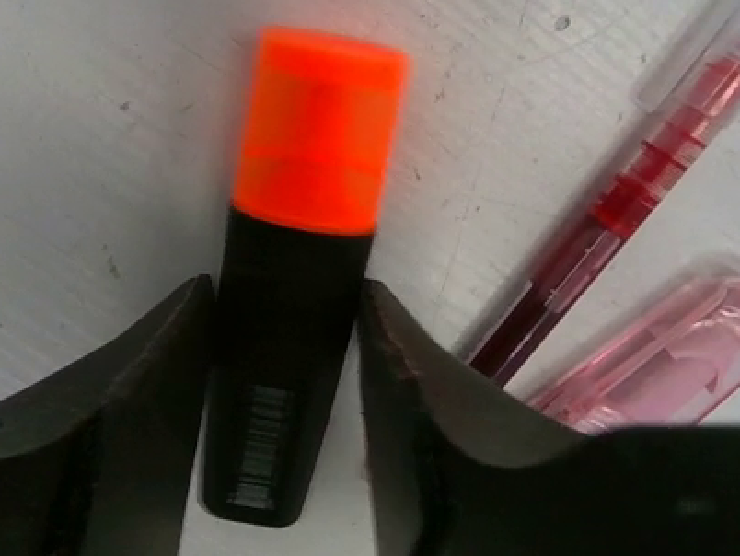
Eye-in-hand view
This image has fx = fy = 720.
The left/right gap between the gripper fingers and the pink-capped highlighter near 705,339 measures 8.5 centimeters right.
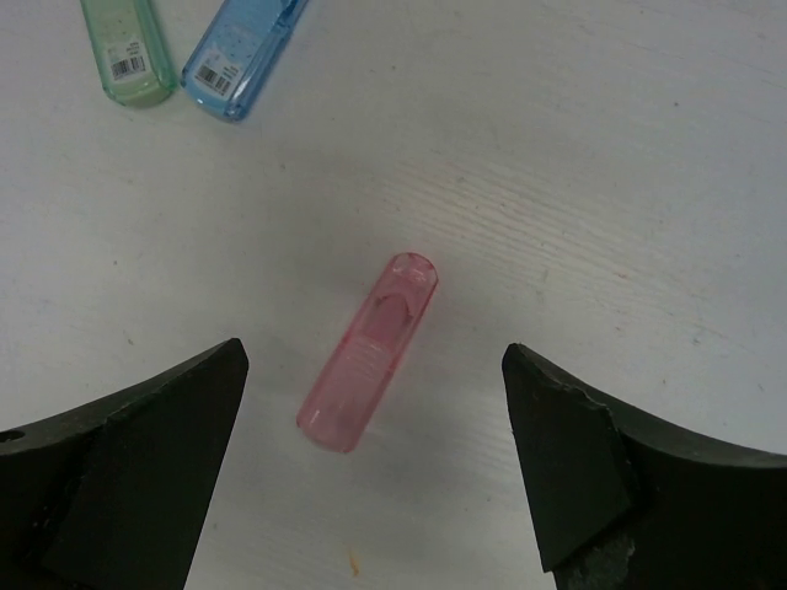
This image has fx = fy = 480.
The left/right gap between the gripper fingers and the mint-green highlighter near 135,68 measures 9.3 centimeters left.
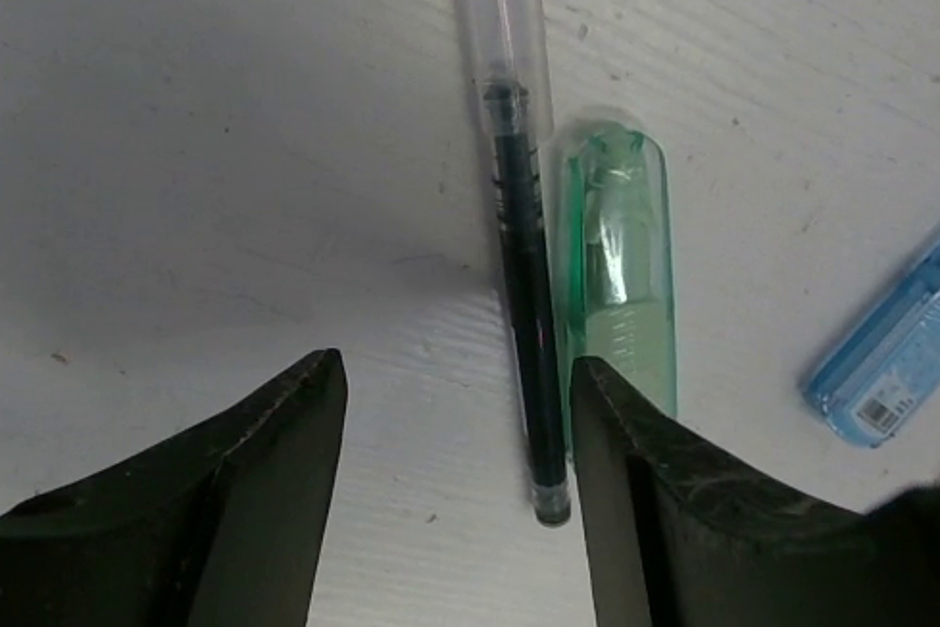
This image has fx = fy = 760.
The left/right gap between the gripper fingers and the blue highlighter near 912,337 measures 11.0 centimeters right.
